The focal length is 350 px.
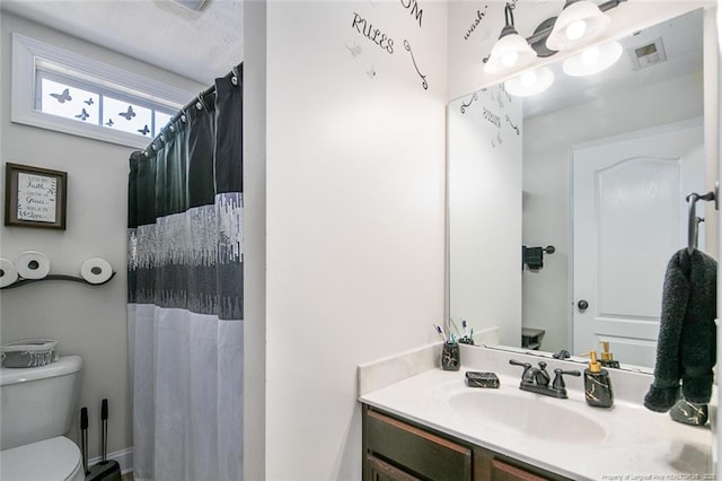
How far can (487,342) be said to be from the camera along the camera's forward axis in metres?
1.44

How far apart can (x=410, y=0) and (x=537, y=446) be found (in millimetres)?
1531

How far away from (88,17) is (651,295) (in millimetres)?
2750

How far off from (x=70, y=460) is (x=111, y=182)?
4.78 ft

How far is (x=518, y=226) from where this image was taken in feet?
4.71

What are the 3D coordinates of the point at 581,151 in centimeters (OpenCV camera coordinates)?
(81, -32, 129)

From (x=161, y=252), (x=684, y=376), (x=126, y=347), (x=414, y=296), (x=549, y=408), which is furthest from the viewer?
(x=126, y=347)

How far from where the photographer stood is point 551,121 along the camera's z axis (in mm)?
1348

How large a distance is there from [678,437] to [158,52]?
2.85m

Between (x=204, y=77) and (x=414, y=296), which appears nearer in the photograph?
(x=414, y=296)

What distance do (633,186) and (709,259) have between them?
1.45 ft

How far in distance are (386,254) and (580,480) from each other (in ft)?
2.54

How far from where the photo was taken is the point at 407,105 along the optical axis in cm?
135

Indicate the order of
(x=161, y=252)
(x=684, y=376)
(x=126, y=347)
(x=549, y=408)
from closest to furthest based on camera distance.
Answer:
(x=684, y=376), (x=549, y=408), (x=161, y=252), (x=126, y=347)

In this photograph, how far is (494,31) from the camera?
141 centimetres

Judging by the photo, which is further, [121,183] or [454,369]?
[121,183]

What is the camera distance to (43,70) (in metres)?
1.92

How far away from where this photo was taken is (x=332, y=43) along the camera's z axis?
3.53ft

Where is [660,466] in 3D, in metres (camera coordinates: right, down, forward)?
(0.64, 0.49, 0.75)

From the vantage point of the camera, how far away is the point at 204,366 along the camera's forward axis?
52.4 inches

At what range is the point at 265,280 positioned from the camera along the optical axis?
90cm

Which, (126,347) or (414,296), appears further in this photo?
(126,347)

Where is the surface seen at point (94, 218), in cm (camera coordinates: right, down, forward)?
(-156, -13, 204)
